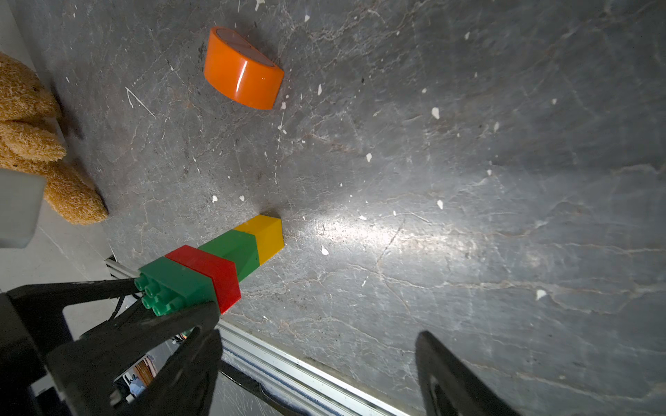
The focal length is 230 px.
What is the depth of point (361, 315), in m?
0.23
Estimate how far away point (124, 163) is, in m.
0.39
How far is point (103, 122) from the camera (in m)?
0.39
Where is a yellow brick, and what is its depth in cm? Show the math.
Position in the image: (264, 227)
Edges: (253, 218), (277, 252)
Size in pixels = √((277 - 253)² + (252 - 218)²) = 42 px
Real size ≈ 4.2 cm
Depth = focal length · real size / size in pixels = 230 · 4.2 / 42 = 23.0 cm
